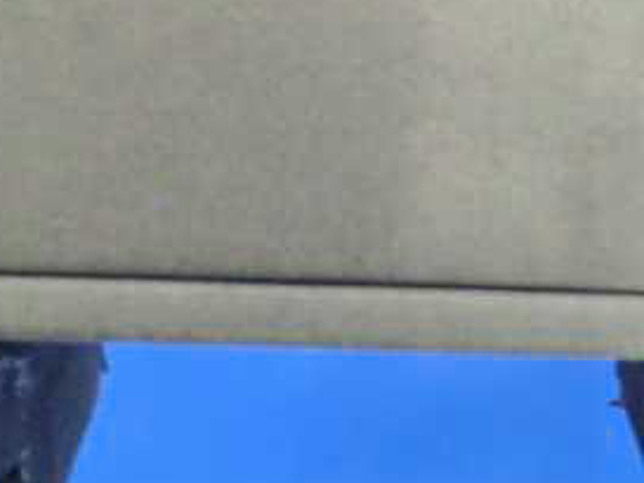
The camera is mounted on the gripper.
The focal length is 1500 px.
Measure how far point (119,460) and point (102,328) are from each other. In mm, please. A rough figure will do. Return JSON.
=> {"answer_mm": 200}
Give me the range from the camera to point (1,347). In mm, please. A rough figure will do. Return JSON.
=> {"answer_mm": 136}
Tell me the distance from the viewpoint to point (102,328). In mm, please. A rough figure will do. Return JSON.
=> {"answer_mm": 114}
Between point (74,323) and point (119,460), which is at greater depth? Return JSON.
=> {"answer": "point (119,460)"}
